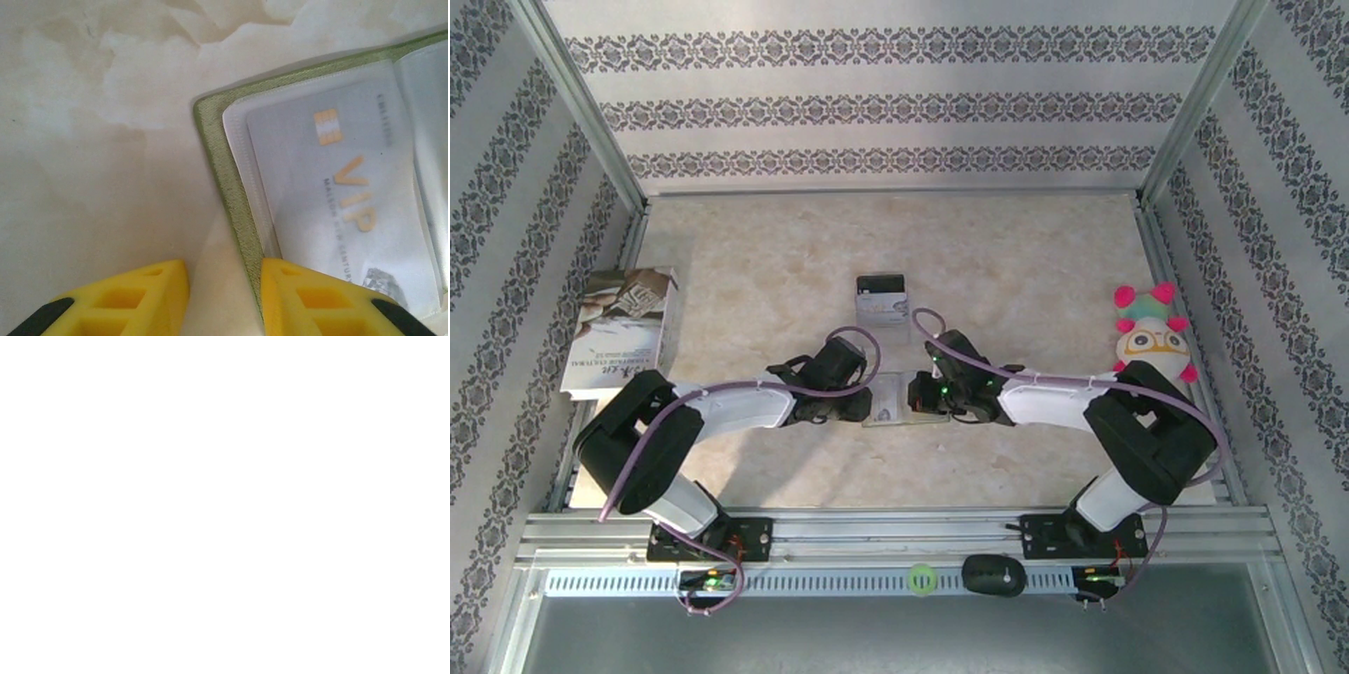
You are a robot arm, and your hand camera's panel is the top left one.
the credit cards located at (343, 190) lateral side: right
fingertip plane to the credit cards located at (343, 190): 0.7 in
